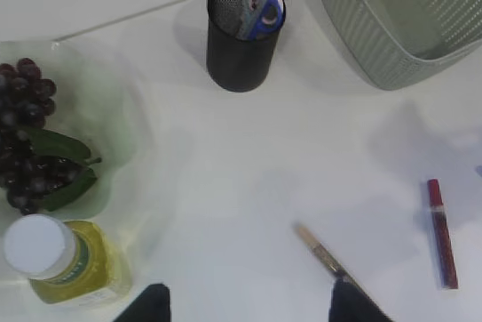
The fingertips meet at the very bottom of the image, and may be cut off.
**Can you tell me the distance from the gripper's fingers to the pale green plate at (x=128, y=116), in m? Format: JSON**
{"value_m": 0.400}

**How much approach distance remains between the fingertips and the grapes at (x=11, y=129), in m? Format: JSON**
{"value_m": 0.331}

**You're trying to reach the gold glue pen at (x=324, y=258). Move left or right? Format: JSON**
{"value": "right"}

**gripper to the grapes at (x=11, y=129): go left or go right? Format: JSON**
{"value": "left"}

